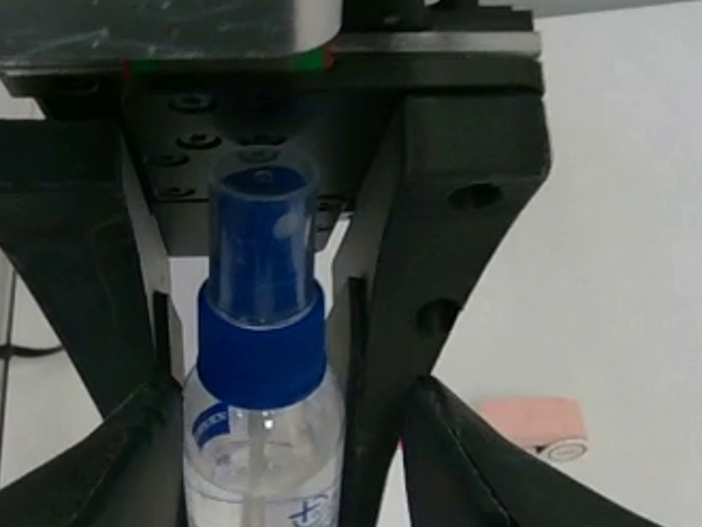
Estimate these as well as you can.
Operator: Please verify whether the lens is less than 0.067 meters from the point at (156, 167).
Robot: no
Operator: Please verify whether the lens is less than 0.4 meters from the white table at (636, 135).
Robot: no
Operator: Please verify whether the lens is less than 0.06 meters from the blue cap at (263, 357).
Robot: no
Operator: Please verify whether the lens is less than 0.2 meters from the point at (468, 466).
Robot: yes
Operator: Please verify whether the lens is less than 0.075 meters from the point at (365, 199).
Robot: no
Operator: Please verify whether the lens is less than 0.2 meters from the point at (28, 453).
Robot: no
